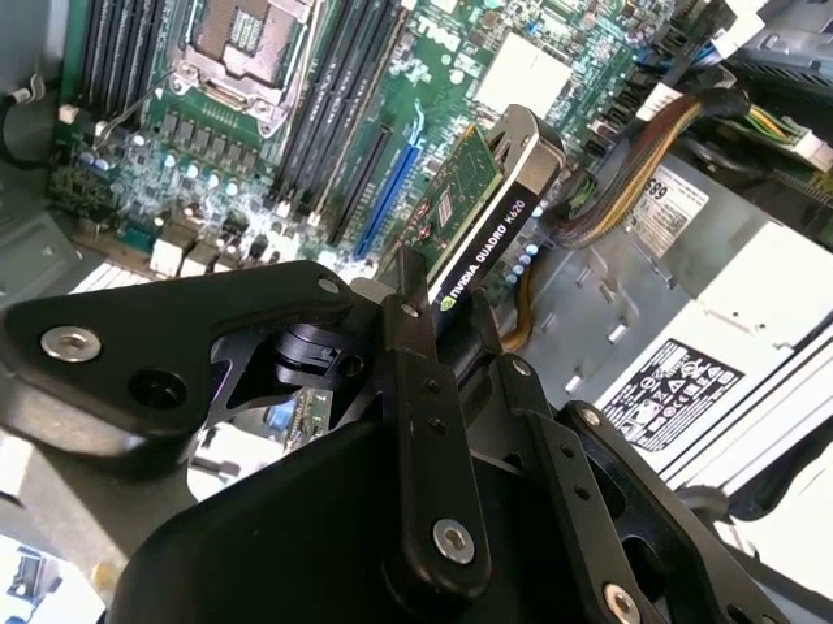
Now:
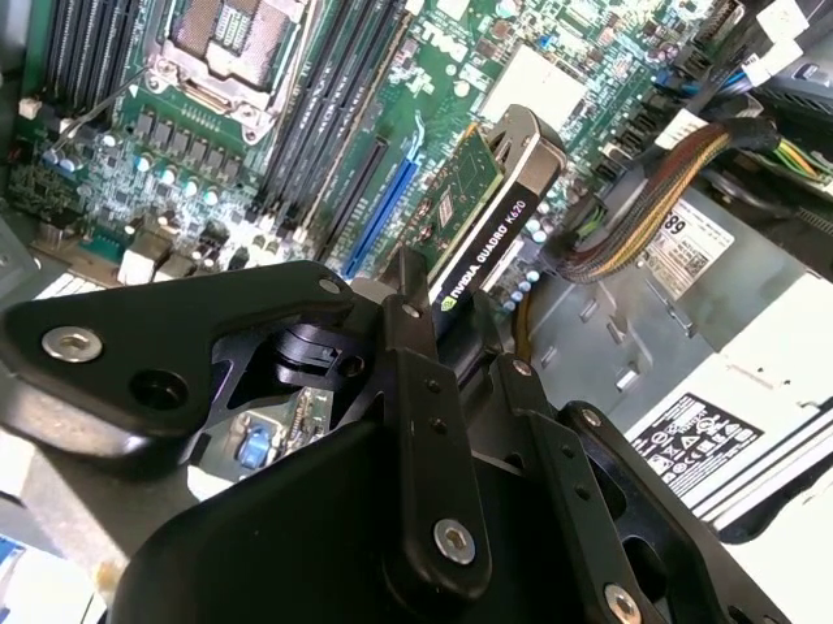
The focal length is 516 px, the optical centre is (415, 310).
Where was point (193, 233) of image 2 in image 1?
[216, 223]
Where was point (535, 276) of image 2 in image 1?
[534, 249]
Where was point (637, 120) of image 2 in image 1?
[621, 97]
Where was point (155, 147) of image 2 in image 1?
[180, 144]
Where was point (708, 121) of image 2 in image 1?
[683, 93]
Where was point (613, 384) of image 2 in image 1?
[606, 338]
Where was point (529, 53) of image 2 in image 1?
[517, 40]
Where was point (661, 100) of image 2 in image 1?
[642, 77]
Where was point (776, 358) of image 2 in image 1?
[750, 302]
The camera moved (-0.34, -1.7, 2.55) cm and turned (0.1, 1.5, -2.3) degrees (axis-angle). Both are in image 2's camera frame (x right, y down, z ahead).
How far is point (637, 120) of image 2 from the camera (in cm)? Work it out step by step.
Match in image 1: (621, 97)
Lens distortion: small
Without the rotation = (621, 97) rotated by (-0.1, -1.5, 2.3) degrees = (614, 108)
Shift in x = 614 - 637 = -23 px
Pixels from centre = 614 - 415 = 199 px
Depth = (focal length * move right - pixels from centre * move ahead) / shift = (516 * (-0.34) - 199 * 2.55) / (-23) = (-175.44 - 507.45) / (-23) = -682.89 / (-23) = 29.7 cm
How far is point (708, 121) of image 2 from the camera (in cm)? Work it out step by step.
Match in image 1: (683, 93)
Lens distortion: small
Without the rotation = (683, 93) rotated by (-0.1, -1.5, 2.3) degrees = (674, 107)
Shift in x = 674 - 708 = -34 px
Pixels from centre = 674 - 415 = 259 px
Depth = (focal length * move right - pixels from centre * move ahead) / shift = (516 * (-0.34) - 259 * 2.55) / (-34) = (-175.44 - 660.45) / (-34) = -835.89 / (-34) = 24.6 cm
